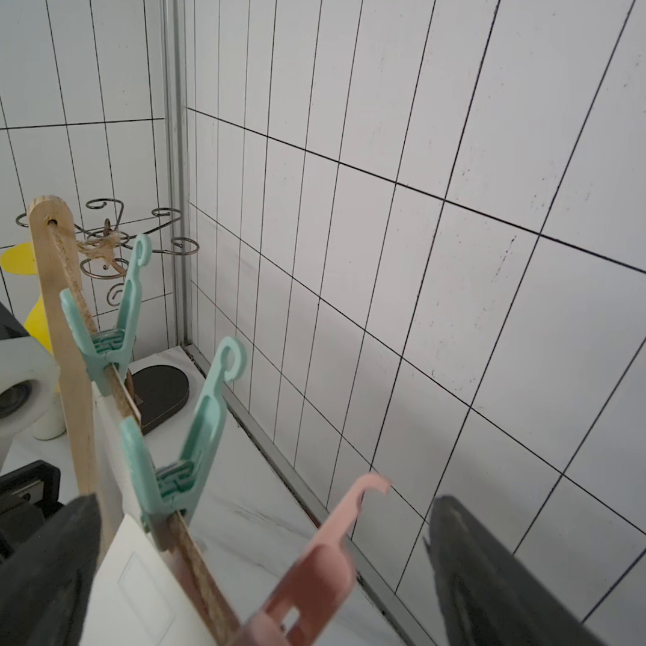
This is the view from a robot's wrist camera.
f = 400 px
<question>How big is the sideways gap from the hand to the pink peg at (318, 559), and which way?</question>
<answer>1.3 centimeters right</answer>
